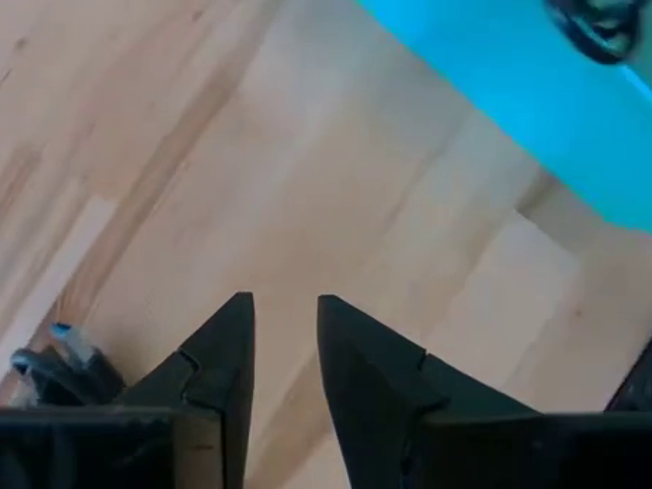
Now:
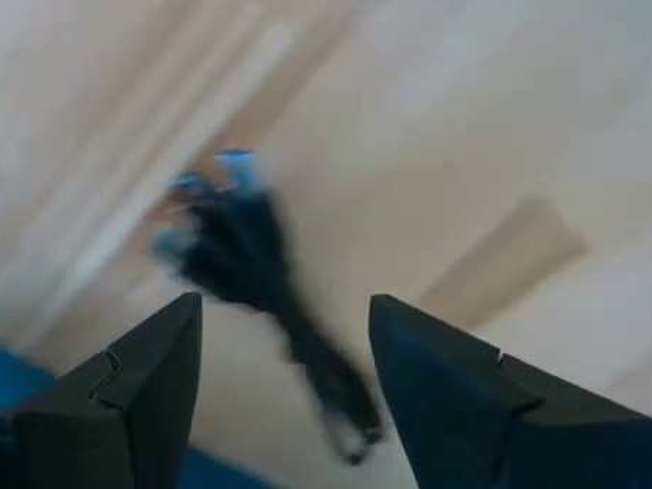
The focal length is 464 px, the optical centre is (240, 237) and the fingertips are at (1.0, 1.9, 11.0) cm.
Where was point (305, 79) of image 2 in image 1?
[128, 241]
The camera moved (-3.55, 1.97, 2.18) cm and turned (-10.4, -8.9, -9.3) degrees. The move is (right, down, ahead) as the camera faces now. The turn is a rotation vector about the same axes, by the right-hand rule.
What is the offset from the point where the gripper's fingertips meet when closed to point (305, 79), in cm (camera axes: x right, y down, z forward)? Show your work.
In image 1: (128, 241)
Lens distortion: small
Corrected for the turn = (128, 241) rotated by (10.4, 8.9, 9.3) degrees = (208, 145)
Parallax in x = 208 − 305 = -97 px
Pixels from centre = 208 − 240 = -32 px
Depth = (focal length × move right − pixels from centre × move ahead) / parallax = (464 × (-3.55) − (-32) × 2.18) / (-97) = (-1647.2 − (-69.76)) / (-97) = -1577.44 / (-97) = 16.3 cm
Right of the camera = (x − centre x) × depth / focal length = (305 − 240) × 16.3 / 464 = 2.3 cm
Down from the camera = (y − centre y) × depth / focal length = (79 − 237) × 16.3 / 464 = -5.6 cm
Offset = (right, down, depth) − fingertips = (2.3, -5.6, 16.3) − (1.0, 1.9, 11.0) = (1.3, -7.5, 5.3) cm
Would closing now pinch that exact spot? no
